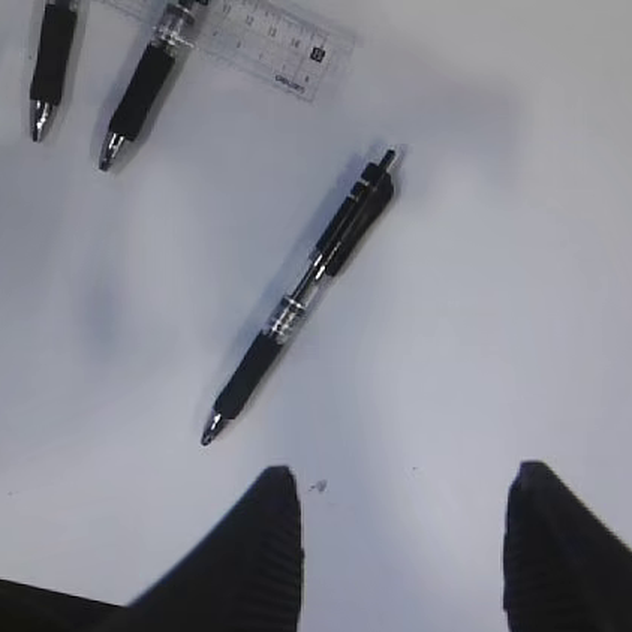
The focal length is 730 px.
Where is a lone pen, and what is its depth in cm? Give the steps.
Pixel: (303, 295)
Opposite edges: (203, 444), (398, 153)
Span in pixels = √((398 - 203)² + (444 - 153)²) = 350 px
True span ≈ 14.8 cm
Distance from the camera = focal length × true span / span in pixels = 730 × 14.8 / 350 = 30.9 cm
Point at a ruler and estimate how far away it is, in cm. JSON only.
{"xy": [247, 29], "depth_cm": 30.0}
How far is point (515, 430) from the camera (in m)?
0.32
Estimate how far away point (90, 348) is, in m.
0.32
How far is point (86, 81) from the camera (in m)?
0.31
